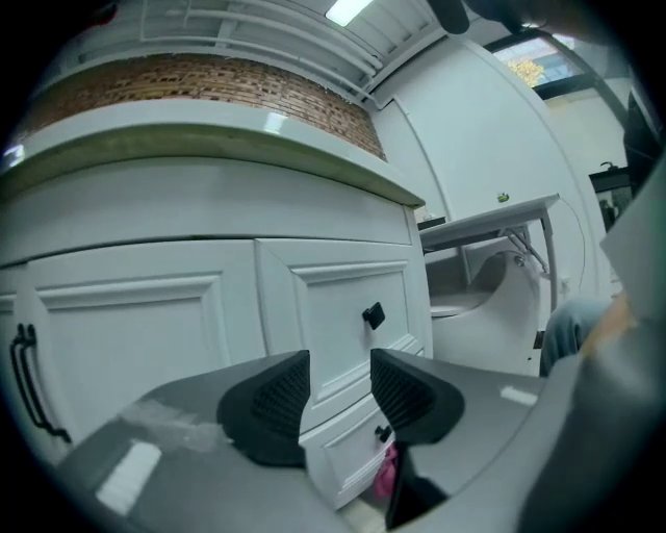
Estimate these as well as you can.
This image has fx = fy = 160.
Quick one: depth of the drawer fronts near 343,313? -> 191 mm
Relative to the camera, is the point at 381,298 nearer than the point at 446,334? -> Yep
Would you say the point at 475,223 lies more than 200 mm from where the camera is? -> Yep
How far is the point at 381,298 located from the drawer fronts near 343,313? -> 75 mm
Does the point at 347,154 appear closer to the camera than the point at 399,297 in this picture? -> Yep
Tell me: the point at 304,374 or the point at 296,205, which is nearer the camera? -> The point at 304,374
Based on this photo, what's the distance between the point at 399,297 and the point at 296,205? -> 220 mm
